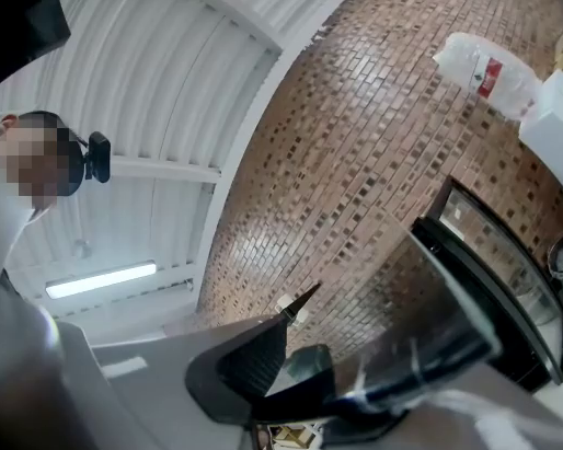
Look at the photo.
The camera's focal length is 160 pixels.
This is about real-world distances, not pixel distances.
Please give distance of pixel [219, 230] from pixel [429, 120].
196.7 centimetres.
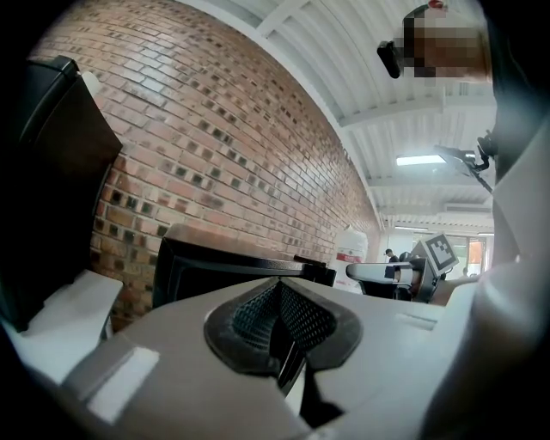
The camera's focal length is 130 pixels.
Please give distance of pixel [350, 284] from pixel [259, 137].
117.3 centimetres.
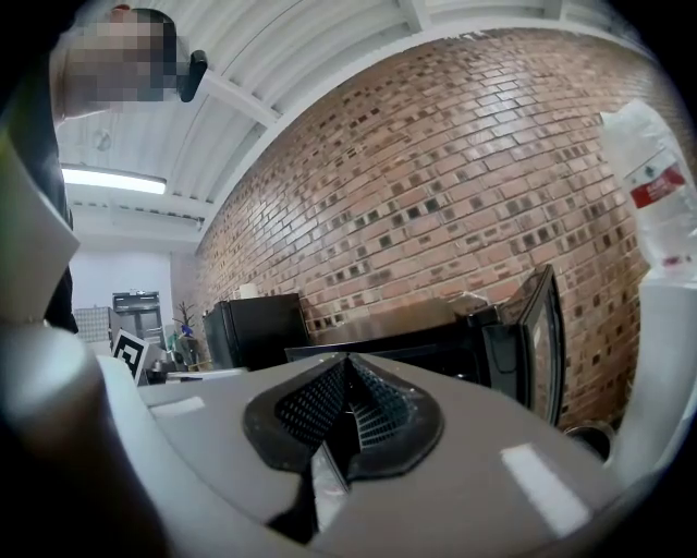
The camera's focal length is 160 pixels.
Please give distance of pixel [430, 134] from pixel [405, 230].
43.3 centimetres.
